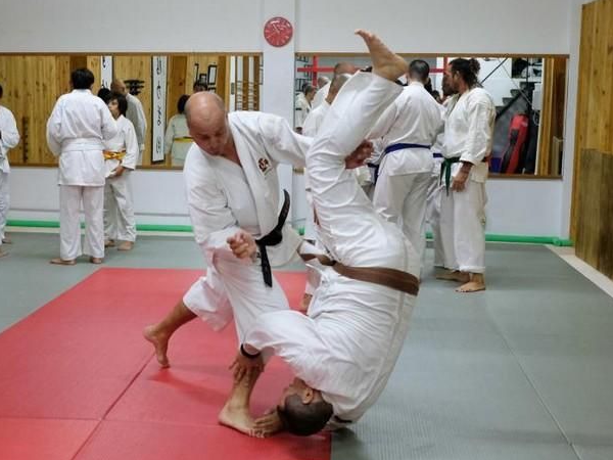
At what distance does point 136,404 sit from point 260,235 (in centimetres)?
90

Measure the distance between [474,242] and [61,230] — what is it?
3.29 metres

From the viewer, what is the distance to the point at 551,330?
16.1ft

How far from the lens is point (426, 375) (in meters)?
4.03

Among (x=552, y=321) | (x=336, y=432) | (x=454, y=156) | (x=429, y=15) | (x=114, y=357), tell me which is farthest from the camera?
(x=429, y=15)

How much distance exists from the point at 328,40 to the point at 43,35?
117 inches

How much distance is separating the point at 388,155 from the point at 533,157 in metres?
3.20

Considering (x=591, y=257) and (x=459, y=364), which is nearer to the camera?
(x=459, y=364)

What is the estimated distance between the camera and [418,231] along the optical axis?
5903 mm

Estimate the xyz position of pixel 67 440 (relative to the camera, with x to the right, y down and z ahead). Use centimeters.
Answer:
(-91, 80, 313)

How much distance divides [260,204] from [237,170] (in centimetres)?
17

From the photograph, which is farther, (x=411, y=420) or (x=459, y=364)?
(x=459, y=364)

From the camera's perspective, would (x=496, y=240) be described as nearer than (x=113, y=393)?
No

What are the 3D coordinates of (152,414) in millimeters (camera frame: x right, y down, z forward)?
(-639, 766, 3409)

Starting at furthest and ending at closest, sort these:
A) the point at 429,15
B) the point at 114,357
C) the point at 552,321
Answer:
1. the point at 429,15
2. the point at 552,321
3. the point at 114,357

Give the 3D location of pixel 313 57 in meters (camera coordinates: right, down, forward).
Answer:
(0.07, -1.76, 8.39)

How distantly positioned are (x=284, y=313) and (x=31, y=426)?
1.15 meters

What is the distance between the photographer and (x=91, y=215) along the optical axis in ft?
22.2

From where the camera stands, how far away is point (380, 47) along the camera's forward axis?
2.85 m

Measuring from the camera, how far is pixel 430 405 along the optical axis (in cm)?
362

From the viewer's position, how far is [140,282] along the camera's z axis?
6046 millimetres

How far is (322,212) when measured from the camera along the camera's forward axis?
3.06 m

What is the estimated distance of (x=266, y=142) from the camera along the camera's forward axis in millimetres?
3417
